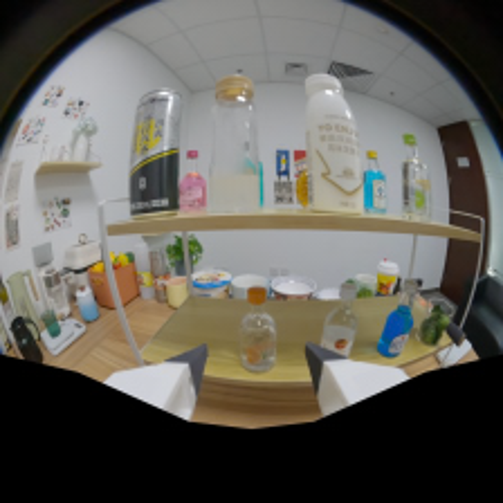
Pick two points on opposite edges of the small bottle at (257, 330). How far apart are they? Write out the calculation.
True size ~ 3.3 cm
Edge pixels: (241, 330), (275, 330)
Apparent size = 275 - 241 = 34 px
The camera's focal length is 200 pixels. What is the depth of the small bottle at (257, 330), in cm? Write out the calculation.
Distance from the camera = focal length * true size / apparent size = 200 * 3.3 / 34 = 19.4 cm
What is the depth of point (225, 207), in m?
0.159
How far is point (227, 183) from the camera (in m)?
0.153
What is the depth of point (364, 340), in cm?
22.2
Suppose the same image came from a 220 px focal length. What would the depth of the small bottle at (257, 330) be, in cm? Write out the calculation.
Distance from the camera = focal length * true size / apparent size = 220 * 3.3 / 34 = 21.4 cm
